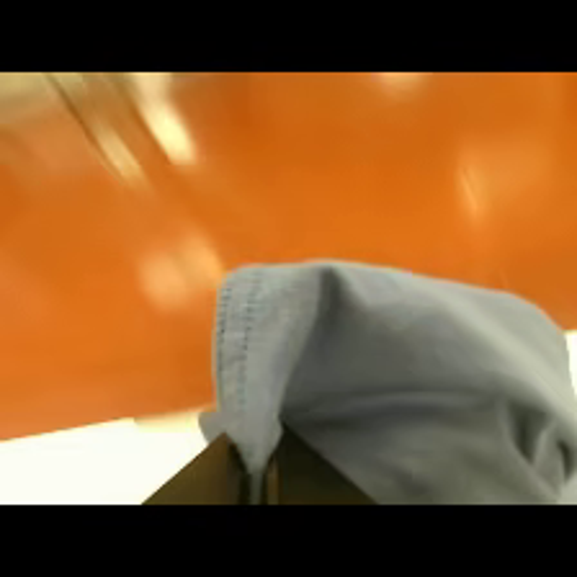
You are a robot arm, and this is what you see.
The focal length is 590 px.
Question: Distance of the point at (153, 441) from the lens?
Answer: The camera depth at the point at (153, 441) is 70.4 cm.

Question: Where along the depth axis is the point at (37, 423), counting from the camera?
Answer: The camera depth at the point at (37, 423) is 74.5 cm.

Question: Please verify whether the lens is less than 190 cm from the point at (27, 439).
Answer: yes

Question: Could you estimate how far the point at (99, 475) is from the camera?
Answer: The point at (99, 475) appears at a camera distance of 70.3 cm.

